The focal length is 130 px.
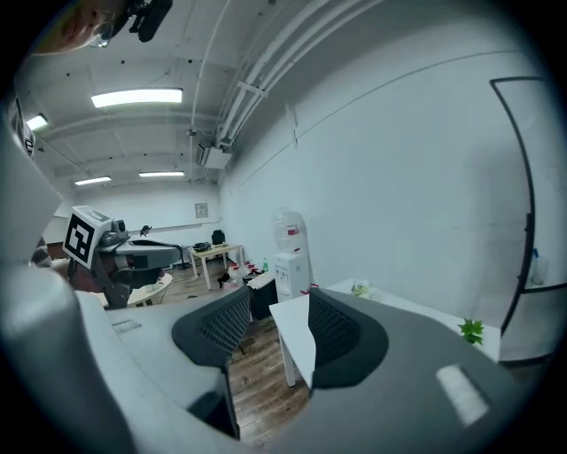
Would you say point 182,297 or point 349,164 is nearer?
point 349,164

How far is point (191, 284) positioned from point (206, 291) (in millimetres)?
718

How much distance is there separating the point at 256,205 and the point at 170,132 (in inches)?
100.32

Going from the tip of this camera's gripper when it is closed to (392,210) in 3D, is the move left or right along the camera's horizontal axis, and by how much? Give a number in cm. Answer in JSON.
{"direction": "right", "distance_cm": 73.4}

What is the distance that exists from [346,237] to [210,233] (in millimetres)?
4885

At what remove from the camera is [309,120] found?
46.16 inches

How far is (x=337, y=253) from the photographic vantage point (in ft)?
3.721

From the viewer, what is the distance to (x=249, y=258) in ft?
9.538

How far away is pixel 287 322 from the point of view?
1.714 feet

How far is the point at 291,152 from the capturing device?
1.457 m

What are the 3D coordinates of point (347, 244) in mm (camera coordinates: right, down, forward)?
(545, 163, 1051)

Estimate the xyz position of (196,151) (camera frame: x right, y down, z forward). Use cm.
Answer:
(-216.3, -184.5, 277.1)

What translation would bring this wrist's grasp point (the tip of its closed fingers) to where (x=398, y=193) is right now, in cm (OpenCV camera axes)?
(75.4, -25.4, 59.0)

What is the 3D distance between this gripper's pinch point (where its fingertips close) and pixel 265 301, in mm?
1692

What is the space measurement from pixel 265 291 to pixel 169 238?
426.1 cm

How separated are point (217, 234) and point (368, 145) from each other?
511.1cm

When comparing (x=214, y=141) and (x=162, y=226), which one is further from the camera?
(x=162, y=226)

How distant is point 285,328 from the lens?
1.591 ft

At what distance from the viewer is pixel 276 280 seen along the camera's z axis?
1467mm

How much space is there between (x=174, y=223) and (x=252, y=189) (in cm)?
351.4

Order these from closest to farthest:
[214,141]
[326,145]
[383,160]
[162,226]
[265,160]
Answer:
[383,160]
[326,145]
[265,160]
[214,141]
[162,226]

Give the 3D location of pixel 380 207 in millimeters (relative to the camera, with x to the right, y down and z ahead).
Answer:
(678, -123, 804)

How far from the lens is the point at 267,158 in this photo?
6.074 ft

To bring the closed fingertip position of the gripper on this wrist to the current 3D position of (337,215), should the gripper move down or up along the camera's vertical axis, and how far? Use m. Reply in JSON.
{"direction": "up", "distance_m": 0.129}

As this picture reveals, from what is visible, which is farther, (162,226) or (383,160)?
(162,226)

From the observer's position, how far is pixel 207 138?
2.328m

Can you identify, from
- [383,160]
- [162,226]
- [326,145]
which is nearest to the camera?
[383,160]
